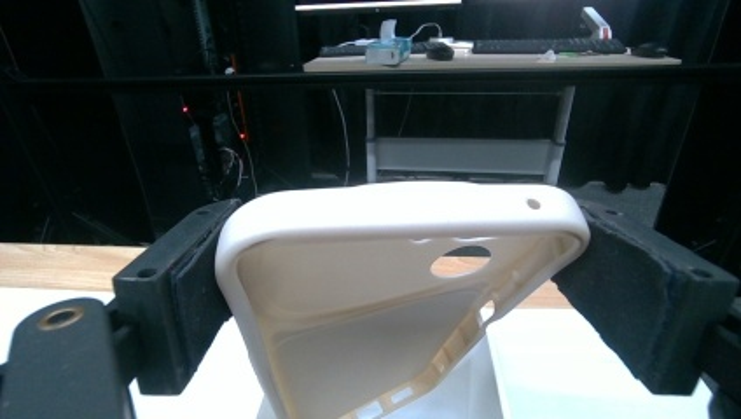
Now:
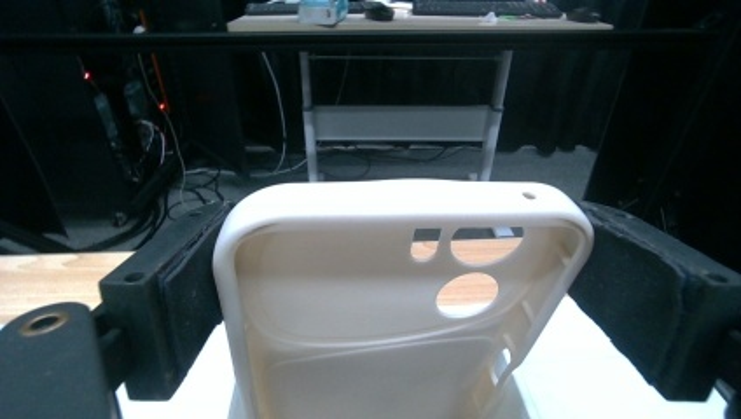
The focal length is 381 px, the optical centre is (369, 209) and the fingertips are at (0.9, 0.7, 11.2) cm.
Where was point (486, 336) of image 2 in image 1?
[475, 291]
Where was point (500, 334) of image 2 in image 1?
[488, 290]
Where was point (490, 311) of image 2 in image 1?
[480, 272]
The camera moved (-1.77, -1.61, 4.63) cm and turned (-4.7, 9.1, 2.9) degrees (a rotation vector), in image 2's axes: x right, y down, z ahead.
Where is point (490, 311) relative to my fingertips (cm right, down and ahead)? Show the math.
Same point in image 1: (480, 272)
Lens distortion: small
With the camera's turn undone = (480, 272) rotated by (4.7, -9.1, -2.9) degrees = (418, 235)
Parallax in y = 235 − 311 = -76 px
Pixels from centre = 235 − 209 = 26 px
Depth = (focal length × move down − pixels from centre × move ahead) / parallax = (381 × (-1.61) − 26 × 4.63) / (-76) = (-613.41 − 120.38) / (-76) = -733.79 / (-76) = 9.7 cm
Right of the camera = (x − centre x) × depth / focal length = (490 − 369) × 9.7 / 381 = 3.1 cm
Down from the camera = (y − centre y) × depth / focal length = (311 − 209) × 9.7 / 381 = 2.6 cm
Offset = (right, down, depth) − fingertips = (3.1, 2.6, 9.7) − (0.9, 0.7, 11.2) = (2.2, 1.9, -1.5) cm
Between the fingers? maybe
